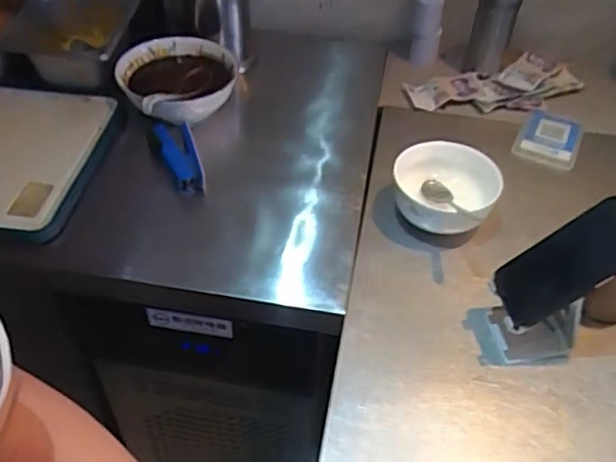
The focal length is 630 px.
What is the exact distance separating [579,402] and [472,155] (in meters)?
0.328

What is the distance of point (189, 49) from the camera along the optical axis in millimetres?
959

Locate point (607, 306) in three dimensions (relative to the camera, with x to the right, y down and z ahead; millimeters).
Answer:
(337, 85, 713)

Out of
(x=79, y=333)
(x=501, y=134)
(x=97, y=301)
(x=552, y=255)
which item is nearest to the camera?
(x=552, y=255)

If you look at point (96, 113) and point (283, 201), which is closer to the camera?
point (283, 201)

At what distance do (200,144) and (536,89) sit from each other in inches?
21.49

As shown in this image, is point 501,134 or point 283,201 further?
point 501,134

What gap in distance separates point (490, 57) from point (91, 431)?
0.861 meters

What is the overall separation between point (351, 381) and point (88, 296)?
0.349m

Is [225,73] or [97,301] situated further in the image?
[225,73]

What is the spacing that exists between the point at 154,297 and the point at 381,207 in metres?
0.312

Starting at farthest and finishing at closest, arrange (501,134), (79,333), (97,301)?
(501,134), (79,333), (97,301)

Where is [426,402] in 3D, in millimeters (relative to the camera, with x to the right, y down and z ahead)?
(120, 174, 634)

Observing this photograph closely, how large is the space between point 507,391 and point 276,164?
0.413 meters

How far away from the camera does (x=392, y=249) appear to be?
0.787 meters

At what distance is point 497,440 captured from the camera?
0.605 meters

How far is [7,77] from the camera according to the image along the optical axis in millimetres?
915

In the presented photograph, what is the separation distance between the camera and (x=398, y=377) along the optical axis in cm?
65.9

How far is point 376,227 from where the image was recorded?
81.2cm

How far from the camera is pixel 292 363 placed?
0.812 meters

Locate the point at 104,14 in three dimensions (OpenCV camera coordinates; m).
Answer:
(-0.316, -0.335, 0.973)

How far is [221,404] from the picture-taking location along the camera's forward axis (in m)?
0.920

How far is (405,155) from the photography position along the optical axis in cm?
82.1
